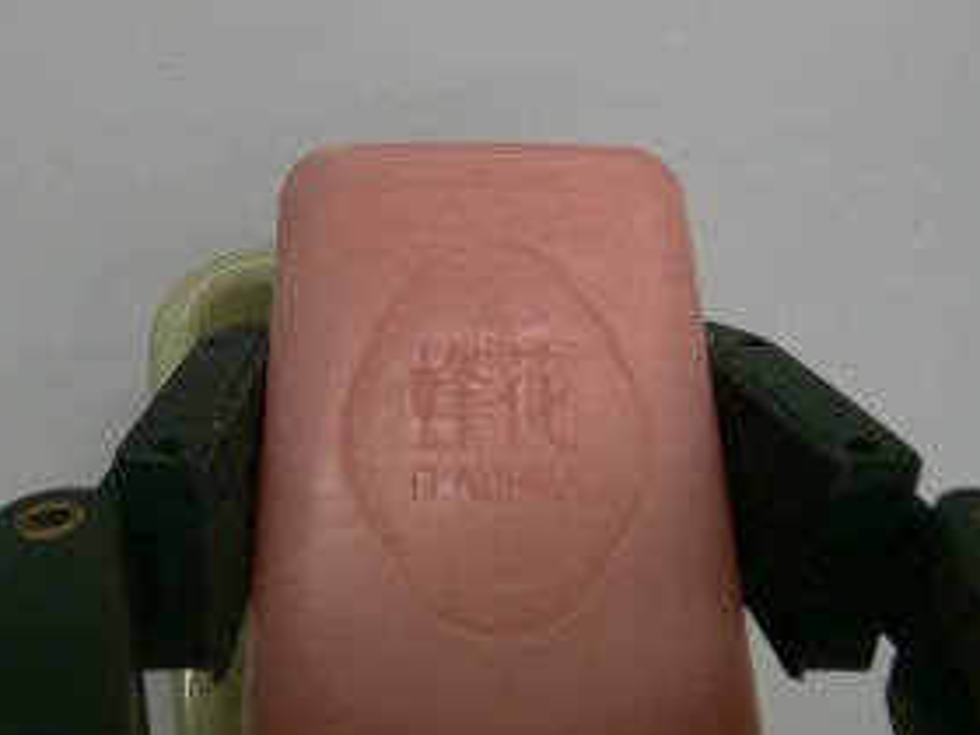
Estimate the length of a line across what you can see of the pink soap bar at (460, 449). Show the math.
True size: about 4.8 cm
Endpoints: (264, 449), (715, 449)
Apparent size = 715 - 264 = 451 px
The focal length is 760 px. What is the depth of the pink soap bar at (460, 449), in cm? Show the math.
Distance = focal length * true size / apparent size = 760 * 4.8 / 451 = 8.1 cm
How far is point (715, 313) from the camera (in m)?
0.19
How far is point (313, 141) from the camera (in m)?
0.21
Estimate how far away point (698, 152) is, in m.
0.21
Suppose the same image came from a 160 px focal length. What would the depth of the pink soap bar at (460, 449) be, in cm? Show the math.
Distance = focal length * true size / apparent size = 160 * 4.8 / 451 = 1.7 cm
